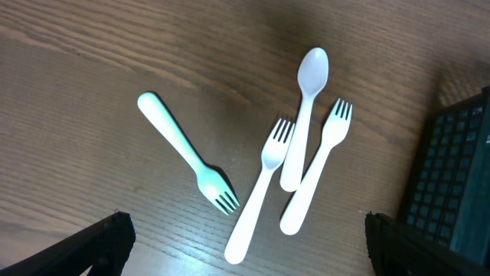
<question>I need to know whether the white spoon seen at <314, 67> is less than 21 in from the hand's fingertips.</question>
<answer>Yes.</answer>
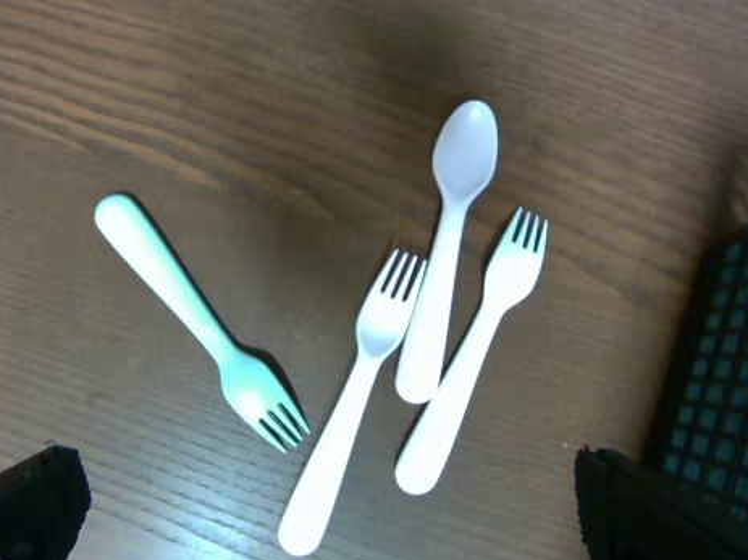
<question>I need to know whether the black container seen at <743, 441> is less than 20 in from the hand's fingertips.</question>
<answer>Yes.</answer>
